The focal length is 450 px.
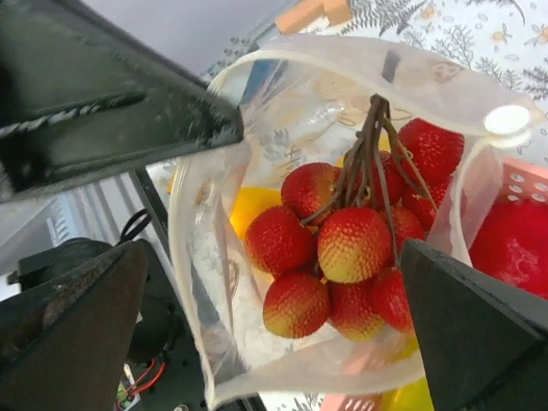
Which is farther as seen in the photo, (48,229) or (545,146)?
(48,229)

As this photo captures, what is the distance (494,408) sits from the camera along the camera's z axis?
0.088m

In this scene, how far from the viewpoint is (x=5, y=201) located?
14.7 centimetres

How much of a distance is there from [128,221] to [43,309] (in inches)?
17.56

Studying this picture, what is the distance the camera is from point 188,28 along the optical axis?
575mm

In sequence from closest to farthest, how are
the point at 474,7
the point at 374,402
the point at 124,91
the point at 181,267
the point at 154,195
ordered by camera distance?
the point at 124,91 < the point at 181,267 < the point at 374,402 < the point at 474,7 < the point at 154,195

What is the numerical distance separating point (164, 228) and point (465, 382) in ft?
1.369

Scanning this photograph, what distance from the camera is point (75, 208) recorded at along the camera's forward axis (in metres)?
0.562

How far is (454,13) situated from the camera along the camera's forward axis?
1.452ft

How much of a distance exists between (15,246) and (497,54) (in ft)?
1.983

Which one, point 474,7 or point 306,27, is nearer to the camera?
point 474,7

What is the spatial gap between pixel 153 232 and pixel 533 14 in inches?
16.99

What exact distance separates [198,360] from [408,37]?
14.77 inches

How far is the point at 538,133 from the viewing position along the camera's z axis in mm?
364

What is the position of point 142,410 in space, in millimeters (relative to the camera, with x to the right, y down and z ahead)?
(-118, 185, 409)

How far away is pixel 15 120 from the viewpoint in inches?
5.73

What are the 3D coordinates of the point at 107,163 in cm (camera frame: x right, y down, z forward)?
(-5.8, -1.4, 15.5)

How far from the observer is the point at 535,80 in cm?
38.3

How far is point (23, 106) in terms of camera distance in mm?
146

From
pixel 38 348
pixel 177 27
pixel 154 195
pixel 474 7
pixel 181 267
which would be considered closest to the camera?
pixel 38 348

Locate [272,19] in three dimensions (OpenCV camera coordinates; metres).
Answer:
(-0.001, -0.247, 0.590)

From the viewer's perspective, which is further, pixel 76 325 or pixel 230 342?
pixel 230 342
